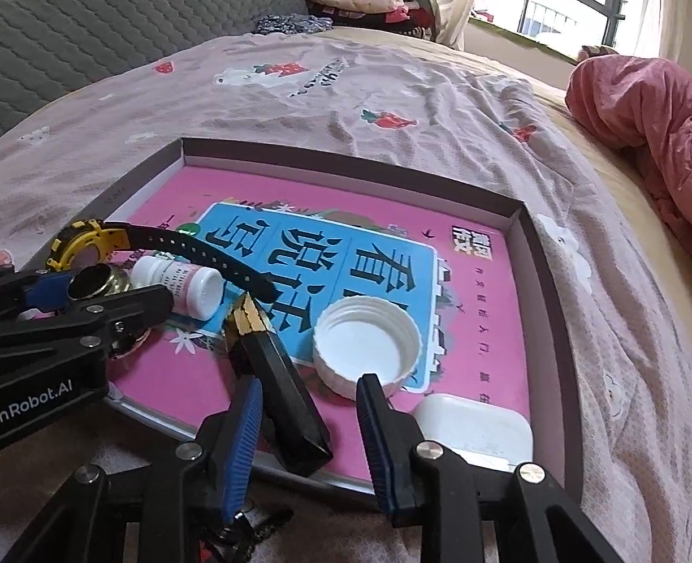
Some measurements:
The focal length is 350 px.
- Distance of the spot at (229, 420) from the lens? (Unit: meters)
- 0.087 m.
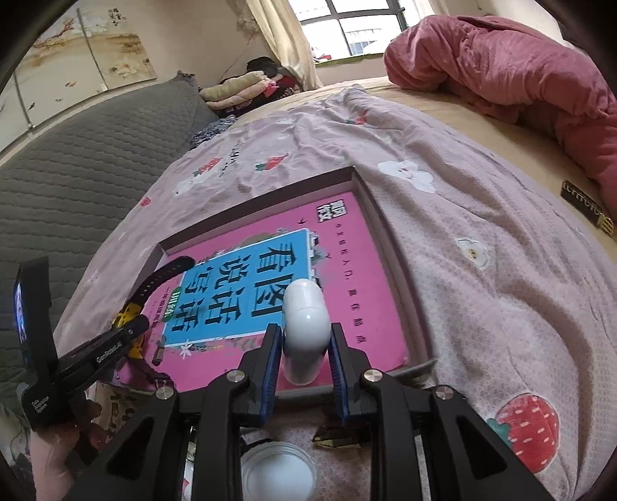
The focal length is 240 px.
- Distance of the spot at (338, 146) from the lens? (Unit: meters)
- 0.387 m.
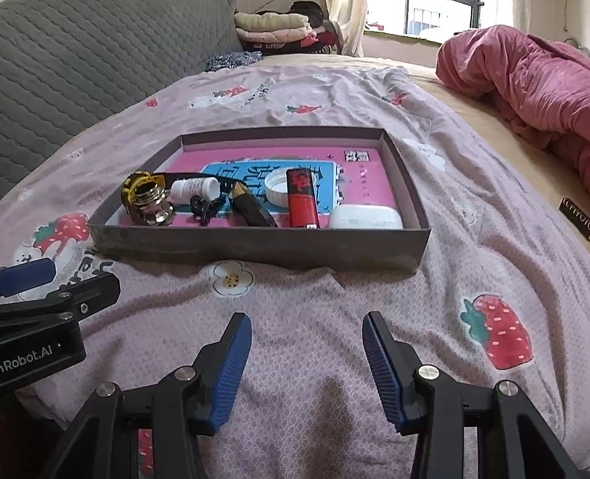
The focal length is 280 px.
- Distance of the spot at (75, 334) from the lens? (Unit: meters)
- 0.082 m.
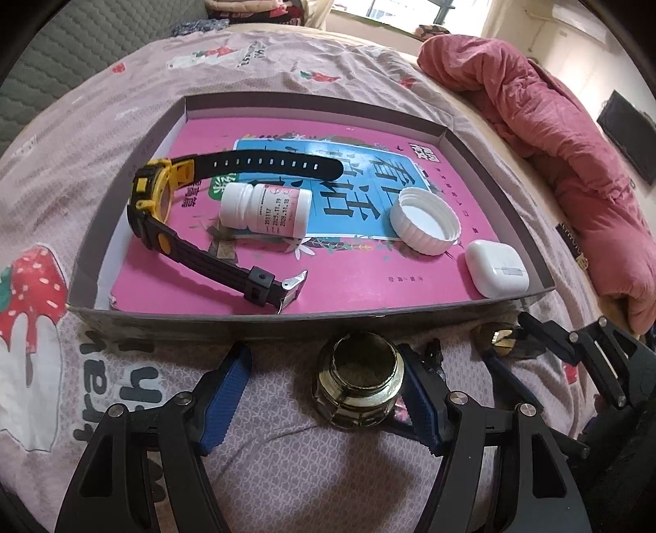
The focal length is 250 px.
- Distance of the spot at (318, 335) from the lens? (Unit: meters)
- 0.111 m.
